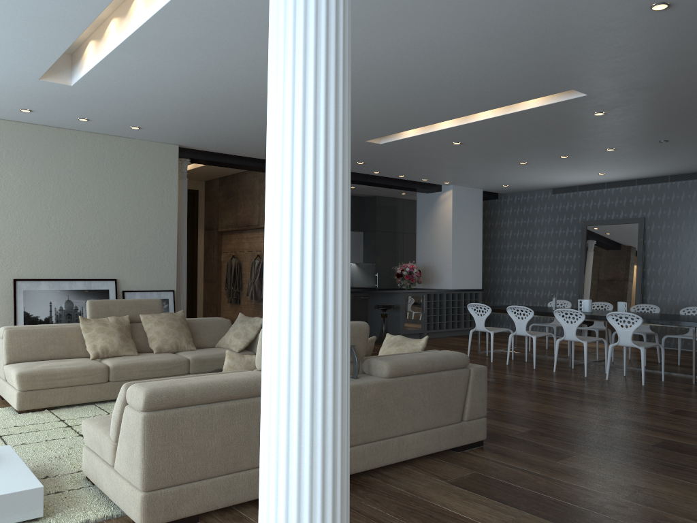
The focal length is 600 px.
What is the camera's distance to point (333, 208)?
3.72ft

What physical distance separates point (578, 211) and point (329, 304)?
457 inches

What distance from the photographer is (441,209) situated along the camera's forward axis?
12.1 metres

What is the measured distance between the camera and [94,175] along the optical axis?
767 centimetres

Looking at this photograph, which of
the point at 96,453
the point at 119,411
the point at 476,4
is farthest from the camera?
the point at 476,4

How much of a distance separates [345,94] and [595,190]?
11.4 metres

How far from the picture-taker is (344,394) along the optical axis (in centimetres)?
116

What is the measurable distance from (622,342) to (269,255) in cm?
694

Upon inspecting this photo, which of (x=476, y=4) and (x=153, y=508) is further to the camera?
(x=476, y=4)

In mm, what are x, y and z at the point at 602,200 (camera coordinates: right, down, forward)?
(4795, -1149, 11384)

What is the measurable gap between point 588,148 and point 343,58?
7.98m

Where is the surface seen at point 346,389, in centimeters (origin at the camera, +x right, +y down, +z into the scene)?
(0, 25, 116)

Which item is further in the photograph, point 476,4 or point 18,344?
point 18,344

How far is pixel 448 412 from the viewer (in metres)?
4.17

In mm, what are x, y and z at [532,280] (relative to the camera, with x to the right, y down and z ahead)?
(3827, 403, 12548)

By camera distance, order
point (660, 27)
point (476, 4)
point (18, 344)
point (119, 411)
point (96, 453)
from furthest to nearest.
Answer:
point (18, 344) → point (660, 27) → point (476, 4) → point (96, 453) → point (119, 411)

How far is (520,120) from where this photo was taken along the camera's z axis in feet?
22.4

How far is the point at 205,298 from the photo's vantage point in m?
11.7

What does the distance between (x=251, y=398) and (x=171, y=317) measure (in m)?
3.61

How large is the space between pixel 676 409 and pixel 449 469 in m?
3.04

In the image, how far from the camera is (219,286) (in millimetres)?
11351

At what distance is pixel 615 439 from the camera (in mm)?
4642

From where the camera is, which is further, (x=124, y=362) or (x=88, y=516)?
(x=124, y=362)
